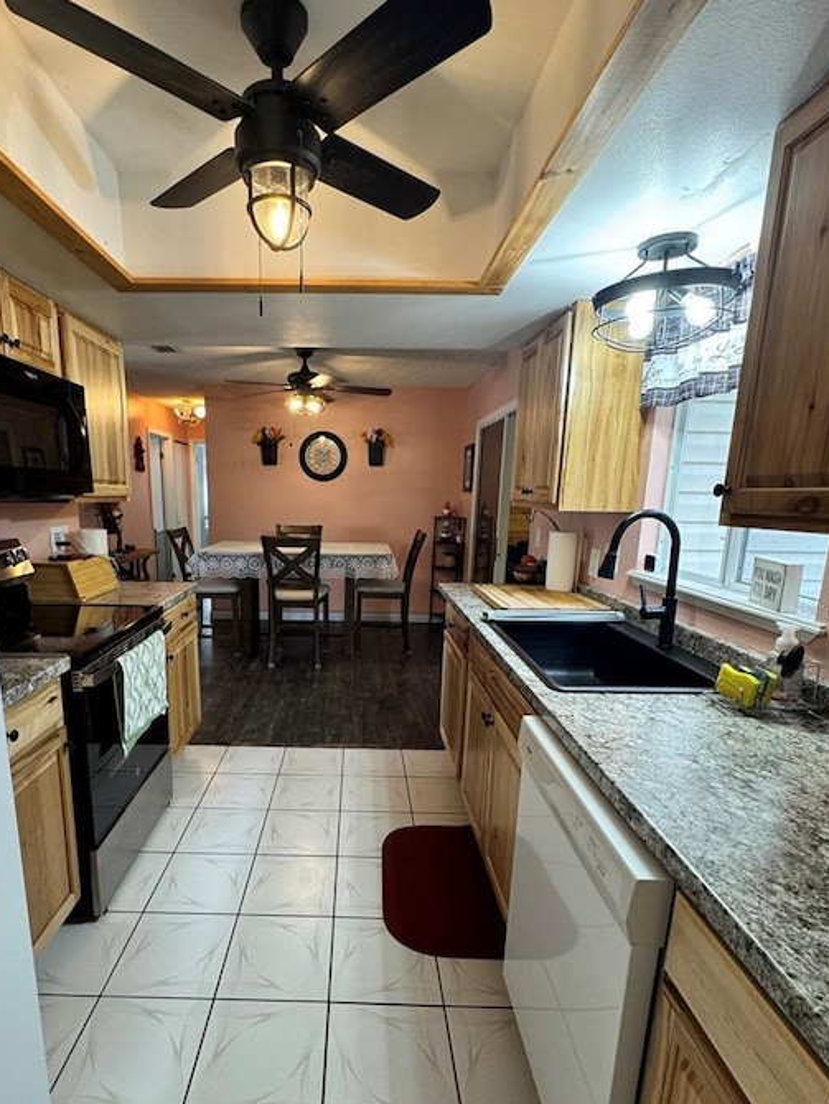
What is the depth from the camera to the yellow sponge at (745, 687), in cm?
128.0
